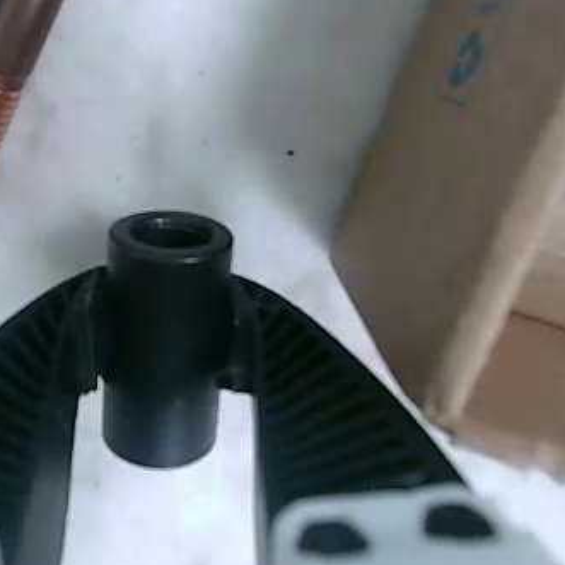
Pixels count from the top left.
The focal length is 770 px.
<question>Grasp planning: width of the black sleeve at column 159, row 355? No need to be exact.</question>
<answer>27 millimetres.</answer>
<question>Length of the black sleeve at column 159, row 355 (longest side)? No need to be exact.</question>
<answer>41 millimetres.</answer>
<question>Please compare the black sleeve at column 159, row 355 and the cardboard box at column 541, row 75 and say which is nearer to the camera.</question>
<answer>The cardboard box.</answer>
